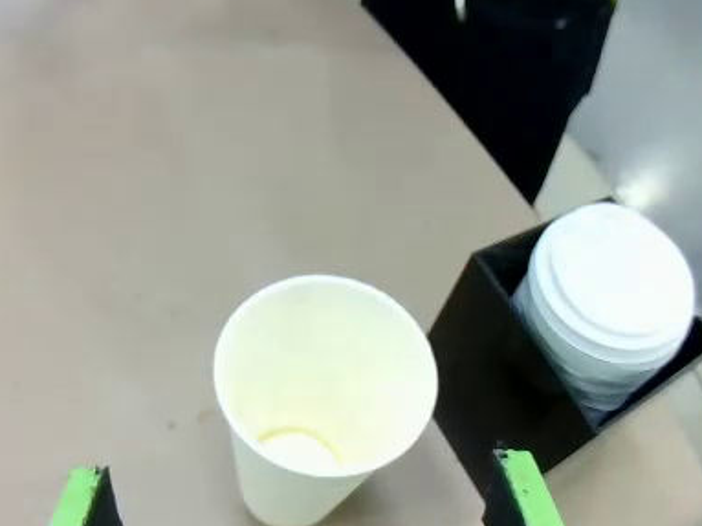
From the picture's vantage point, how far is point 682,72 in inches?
92.44

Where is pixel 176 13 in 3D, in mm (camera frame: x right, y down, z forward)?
(-169, -252, 626)

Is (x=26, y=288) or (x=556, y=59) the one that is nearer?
(x=26, y=288)

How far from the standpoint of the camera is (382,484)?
1.317 ft

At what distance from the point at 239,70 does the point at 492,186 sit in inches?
9.72

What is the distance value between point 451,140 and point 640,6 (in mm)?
2535

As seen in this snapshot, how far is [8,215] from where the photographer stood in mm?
464

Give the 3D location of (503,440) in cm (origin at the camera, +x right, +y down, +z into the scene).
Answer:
(8.7, 9.9, 36.4)

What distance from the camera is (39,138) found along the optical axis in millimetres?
511

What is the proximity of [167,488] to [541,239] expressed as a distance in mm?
258

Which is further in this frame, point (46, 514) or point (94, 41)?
point (94, 41)

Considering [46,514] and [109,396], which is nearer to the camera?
[46,514]

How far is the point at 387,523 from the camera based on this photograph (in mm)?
388

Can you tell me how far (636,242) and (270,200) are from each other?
0.28 m

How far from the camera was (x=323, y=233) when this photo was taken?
0.50 m

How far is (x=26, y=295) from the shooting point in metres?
0.43

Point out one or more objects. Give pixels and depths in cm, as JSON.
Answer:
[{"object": "cup", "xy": [325, 393], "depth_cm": 33.9}]

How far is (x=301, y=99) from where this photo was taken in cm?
57.8
